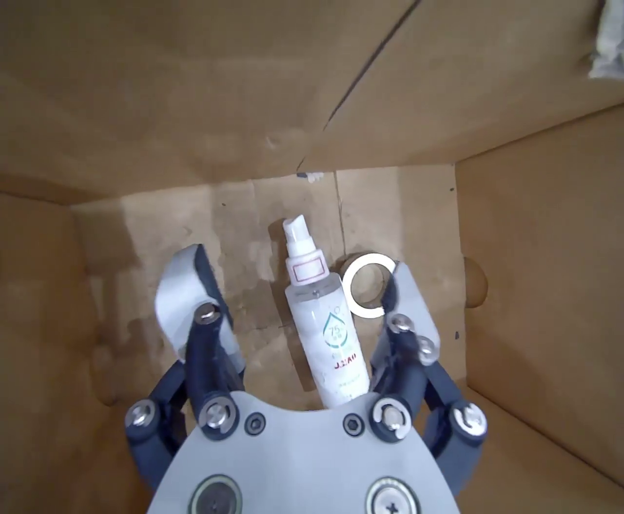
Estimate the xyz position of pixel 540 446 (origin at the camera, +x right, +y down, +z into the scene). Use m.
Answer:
(0.184, 0.143, 0.157)

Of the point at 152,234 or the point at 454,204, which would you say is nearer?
the point at 152,234

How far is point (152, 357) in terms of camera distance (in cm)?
15.3

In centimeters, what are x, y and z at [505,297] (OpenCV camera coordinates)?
(17.1, 3.0, 18.9)

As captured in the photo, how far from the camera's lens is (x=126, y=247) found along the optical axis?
0.474ft

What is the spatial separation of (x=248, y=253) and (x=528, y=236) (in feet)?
0.720

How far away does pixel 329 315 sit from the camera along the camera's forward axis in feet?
0.479

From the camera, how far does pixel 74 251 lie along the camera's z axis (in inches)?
5.19

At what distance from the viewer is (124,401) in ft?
0.488

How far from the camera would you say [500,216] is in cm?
19.5

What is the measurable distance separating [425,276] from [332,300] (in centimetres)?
10.6

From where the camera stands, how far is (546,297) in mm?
164

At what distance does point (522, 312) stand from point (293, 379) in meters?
0.191

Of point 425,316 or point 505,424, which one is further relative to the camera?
point 505,424

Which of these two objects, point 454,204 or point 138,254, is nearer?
point 138,254

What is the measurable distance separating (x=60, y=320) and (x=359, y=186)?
0.671 ft

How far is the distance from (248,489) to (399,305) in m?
0.077

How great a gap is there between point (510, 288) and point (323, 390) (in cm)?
17.5

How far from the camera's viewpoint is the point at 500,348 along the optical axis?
193mm

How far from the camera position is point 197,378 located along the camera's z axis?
0.222 ft

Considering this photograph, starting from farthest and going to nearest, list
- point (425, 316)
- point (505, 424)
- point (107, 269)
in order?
point (505, 424) > point (107, 269) > point (425, 316)

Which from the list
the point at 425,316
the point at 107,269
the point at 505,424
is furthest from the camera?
the point at 505,424

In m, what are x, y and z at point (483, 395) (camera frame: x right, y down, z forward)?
(0.172, 0.128, 0.212)
